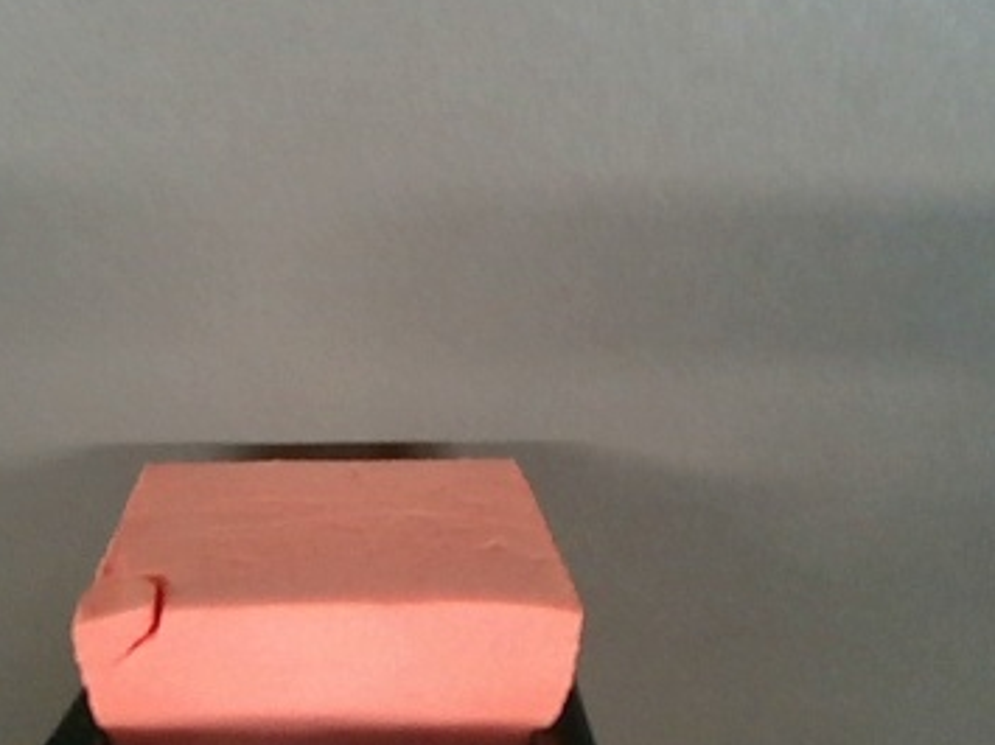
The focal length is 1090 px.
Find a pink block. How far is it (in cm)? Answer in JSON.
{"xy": [329, 645], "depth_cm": 13.1}
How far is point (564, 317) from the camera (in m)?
0.204
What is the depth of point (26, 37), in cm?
18.8
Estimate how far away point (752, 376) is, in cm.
20.9
